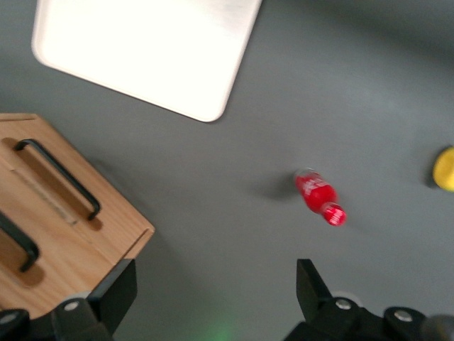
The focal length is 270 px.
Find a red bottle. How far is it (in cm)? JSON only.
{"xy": [319, 195], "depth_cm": 43.3}
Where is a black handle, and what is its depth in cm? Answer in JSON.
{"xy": [21, 145], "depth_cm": 44.0}
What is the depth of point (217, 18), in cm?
49.6
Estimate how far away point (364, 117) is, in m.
0.526
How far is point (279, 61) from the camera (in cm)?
51.0
